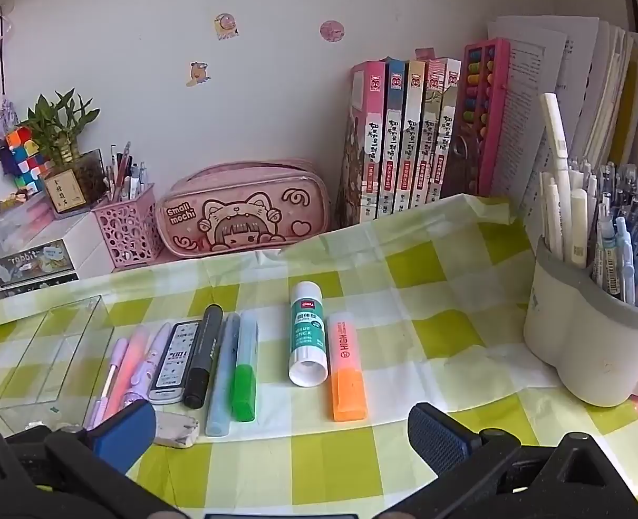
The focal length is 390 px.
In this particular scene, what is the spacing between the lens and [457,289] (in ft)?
1.213

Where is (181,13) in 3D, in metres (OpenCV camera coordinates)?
(-0.170, -0.335, 0.427)

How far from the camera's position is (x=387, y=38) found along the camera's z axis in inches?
18.17

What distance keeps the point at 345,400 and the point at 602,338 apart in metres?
0.182

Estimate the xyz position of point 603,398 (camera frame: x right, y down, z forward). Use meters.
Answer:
(0.207, 0.088, 0.212)

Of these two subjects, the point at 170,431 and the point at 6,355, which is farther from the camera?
the point at 6,355

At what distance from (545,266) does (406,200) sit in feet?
0.580

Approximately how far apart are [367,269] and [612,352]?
270 mm

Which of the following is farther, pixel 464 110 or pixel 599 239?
pixel 464 110

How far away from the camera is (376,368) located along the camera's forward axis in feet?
0.955

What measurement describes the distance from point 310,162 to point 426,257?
0.721ft

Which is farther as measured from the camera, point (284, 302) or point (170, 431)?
point (284, 302)

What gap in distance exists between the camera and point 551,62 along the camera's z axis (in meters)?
0.297

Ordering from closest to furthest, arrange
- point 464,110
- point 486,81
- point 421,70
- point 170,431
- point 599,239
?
1. point 599,239
2. point 170,431
3. point 421,70
4. point 486,81
5. point 464,110

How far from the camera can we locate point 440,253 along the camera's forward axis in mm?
407

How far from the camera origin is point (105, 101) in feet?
1.528

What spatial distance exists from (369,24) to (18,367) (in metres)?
0.600

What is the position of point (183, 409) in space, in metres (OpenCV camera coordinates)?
(-0.102, 0.112, 0.269)

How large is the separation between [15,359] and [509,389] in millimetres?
503

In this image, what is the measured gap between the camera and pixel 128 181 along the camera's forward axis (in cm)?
47.2

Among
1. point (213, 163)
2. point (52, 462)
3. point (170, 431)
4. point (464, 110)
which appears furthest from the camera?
point (213, 163)

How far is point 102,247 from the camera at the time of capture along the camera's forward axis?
0.491 metres

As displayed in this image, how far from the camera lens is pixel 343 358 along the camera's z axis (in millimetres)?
289
